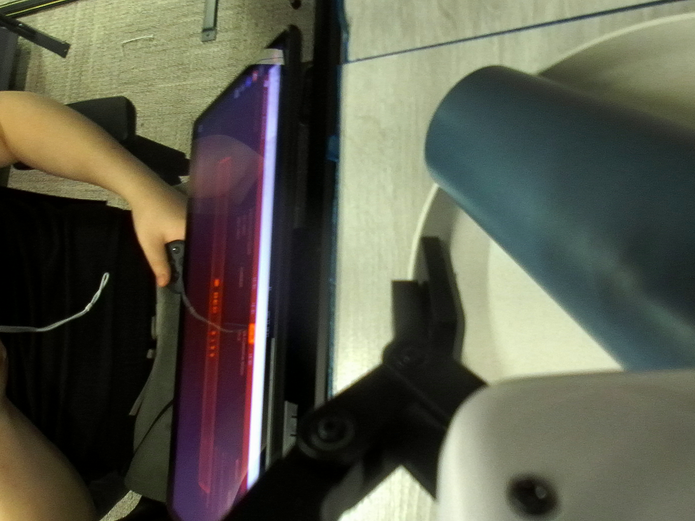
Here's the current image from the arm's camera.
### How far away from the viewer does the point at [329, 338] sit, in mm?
about 315 mm

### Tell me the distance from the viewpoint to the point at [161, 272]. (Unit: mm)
about 663 mm

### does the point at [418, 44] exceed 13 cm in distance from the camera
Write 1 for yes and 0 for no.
1

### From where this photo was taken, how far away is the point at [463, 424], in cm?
about 7.8 cm

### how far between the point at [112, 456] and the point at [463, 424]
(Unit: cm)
about 73.8 cm

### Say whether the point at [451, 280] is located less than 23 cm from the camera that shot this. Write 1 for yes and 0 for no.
1

